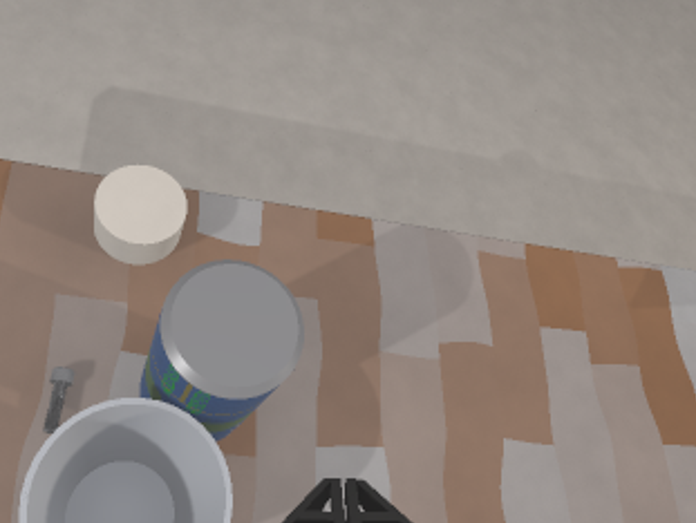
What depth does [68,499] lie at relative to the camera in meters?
0.340

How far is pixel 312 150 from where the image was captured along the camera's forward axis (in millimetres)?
1296

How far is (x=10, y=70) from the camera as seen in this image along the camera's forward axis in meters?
1.135

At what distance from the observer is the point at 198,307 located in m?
0.289

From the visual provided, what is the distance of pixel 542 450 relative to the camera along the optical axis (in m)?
0.464
